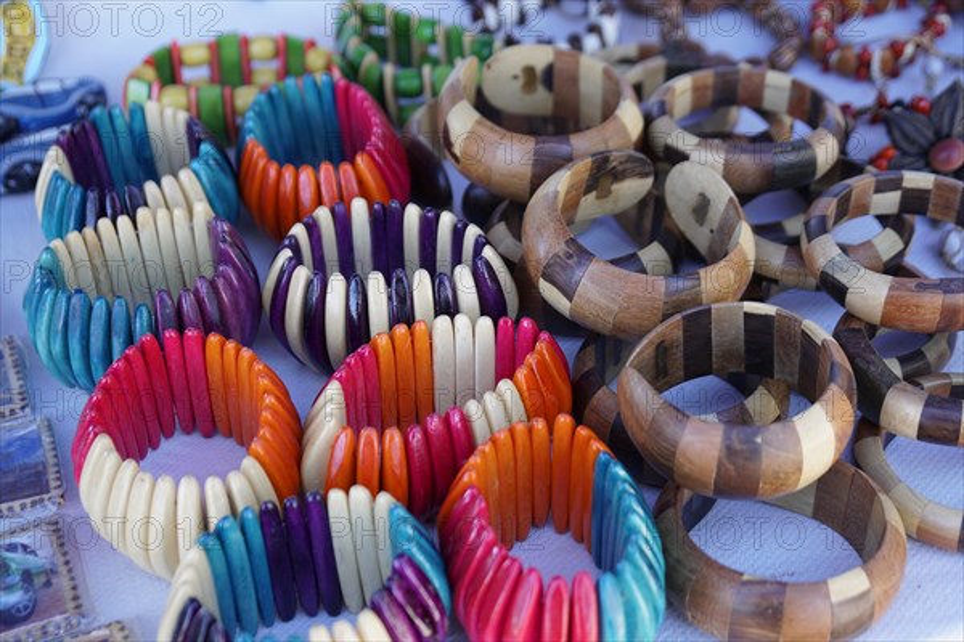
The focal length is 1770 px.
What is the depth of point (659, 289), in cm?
49.3
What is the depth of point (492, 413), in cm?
48.5
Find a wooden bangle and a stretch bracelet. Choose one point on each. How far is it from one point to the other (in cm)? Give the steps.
Wooden bangle: pixel (190, 406), depth ≈ 51.6 cm
Stretch bracelet: pixel (429, 405), depth ≈ 51.7 cm
Difference across the image ≈ 7.0 cm
Depth difference = 51.7 − 51.6 = 0.1 cm
Total distance = √(difference across the image² + depth difference²) = √(7.0² + 0.1²) = 7.0 cm
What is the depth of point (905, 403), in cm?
49.0
